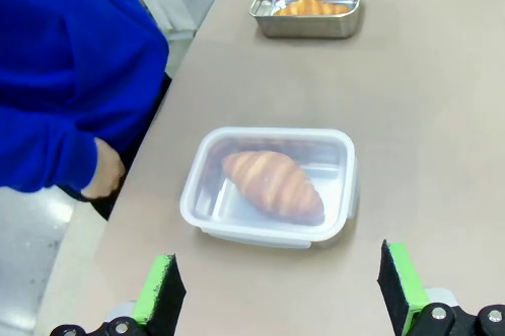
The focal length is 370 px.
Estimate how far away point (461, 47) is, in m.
0.514
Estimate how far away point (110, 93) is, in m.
0.504
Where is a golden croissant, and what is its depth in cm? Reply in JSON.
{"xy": [268, 177], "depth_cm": 42.1}
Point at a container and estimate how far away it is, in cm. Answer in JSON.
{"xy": [212, 204], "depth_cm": 45.5}
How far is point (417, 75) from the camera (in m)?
0.505
